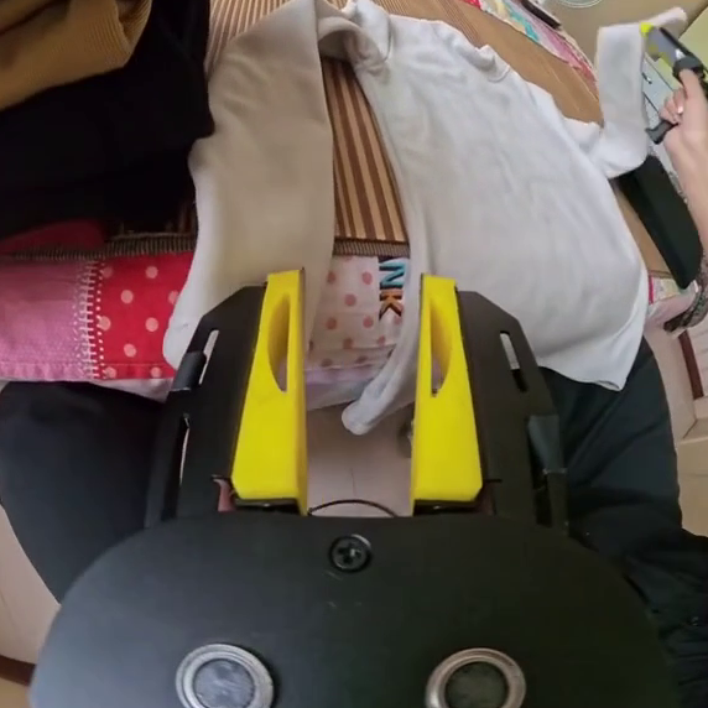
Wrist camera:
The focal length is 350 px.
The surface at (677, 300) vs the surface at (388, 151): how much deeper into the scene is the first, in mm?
Approximately 342 millimeters

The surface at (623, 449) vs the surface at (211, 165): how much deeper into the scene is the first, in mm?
Approximately 279 millimeters

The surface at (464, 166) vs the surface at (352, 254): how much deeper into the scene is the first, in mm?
Approximately 75 millimeters

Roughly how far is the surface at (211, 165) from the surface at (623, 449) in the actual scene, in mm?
Approximately 630 millimeters

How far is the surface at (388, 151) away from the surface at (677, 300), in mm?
Approximately 868 millimeters

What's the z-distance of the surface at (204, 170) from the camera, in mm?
Approximately 162 millimeters

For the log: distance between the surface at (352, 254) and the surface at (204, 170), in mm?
Approximately 137 millimeters

